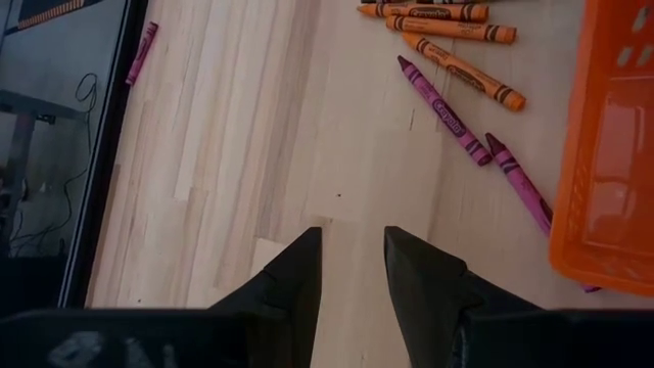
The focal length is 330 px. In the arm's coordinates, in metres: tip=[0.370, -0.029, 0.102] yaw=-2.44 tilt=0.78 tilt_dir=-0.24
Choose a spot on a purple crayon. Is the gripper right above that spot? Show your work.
Purple crayon: at (466, 138)
Spot straight below the gripper: (434, 257)
Error right in the image: about 0.026 m
Error up in the image: about 0.066 m
Image right, in the arm's axes = (cos(yaw), sin(yaw)) = (cos(-2.44), sin(-2.44)) = (-0.764, -0.645)
Image up, in the arm's axes = (-sin(yaw), cos(yaw)) = (0.645, -0.764)
Move = error right * image right + error up * image up = 0.026 * (-0.764, -0.645) + 0.066 * (0.645, -0.764) = (0.023, -0.067) m
New position = tip + move = (0.370, -0.029) + (0.023, -0.067) = (0.393, -0.096) m
Length of the move = sqrt(0.023^2 + (-0.067)^2) = 0.071 m
Lined up (within 0.02 m)? 0.071 >= 0.02, so no
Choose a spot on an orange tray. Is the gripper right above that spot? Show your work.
Orange tray: at (603, 228)
Spot straight below the gripper: (434, 257)
Error right in the image: about 0.081 m
Error up in the image: about 0.011 m
Image right, in the arm's axes = (cos(yaw), sin(yaw)) = (cos(-2.44), sin(-2.44)) = (-0.764, -0.645)
Image up, in the arm's axes = (-sin(yaw), cos(yaw)) = (0.645, -0.764)
Move = error right * image right + error up * image up = 0.081 * (-0.764, -0.645) + 0.011 * (0.645, -0.764) = (-0.055, -0.061) m
New position = tip + move = (0.370, -0.029) + (-0.055, -0.061) = (0.315, -0.090) m
Length of the move = sqrt((-0.055)^2 + (-0.061)^2) = 0.082 m
Lined up (within 0.02 m)? 0.082 >= 0.02, so no
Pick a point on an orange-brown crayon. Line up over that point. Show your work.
Orange-brown crayon: at (498, 91)
Spot straight below the gripper: (434, 257)
Error right in the image: about 0.046 m
Error up in the image: about 0.090 m
Image right, in the arm's axes = (cos(yaw), sin(yaw)) = (cos(-2.44), sin(-2.44)) = (-0.764, -0.645)
Image up, in the arm's axes = (-sin(yaw), cos(yaw)) = (0.645, -0.764)
Move = error right * image right + error up * image up = 0.046 * (-0.764, -0.645) + 0.090 * (0.645, -0.764) = (0.023, -0.098) m
New position = tip + move = (0.370, -0.029) + (0.023, -0.098) = (0.393, -0.127) m
Length of the move = sqrt(0.023^2 + (-0.098)^2) = 0.101 m
Lined up before moving (within 0.02 m)? 0.101 >= 0.02, so no
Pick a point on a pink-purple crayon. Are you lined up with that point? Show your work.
Pink-purple crayon: at (153, 27)
Spot straight below the gripper: (434, 257)
Error right in the image: about -0.304 m
Error up in the image: about 0.277 m
Image right, in the arm's axes = (cos(yaw), sin(yaw)) = (cos(-2.44), sin(-2.44)) = (-0.764, -0.645)
Image up, in the arm's axes = (-sin(yaw), cos(yaw)) = (0.645, -0.764)
Move = error right * image right + error up * image up = -0.304 * (-0.764, -0.645) + 0.277 * (0.645, -0.764) = (0.411, -0.016) m
New position = tip + move = (0.370, -0.029) + (0.411, -0.016) = (0.781, -0.045) m
Length of the move = sqrt(0.411^2 + (-0.016)^2) = 0.411 m
Lined up (within 0.02 m)? 0.411 >= 0.02, so no
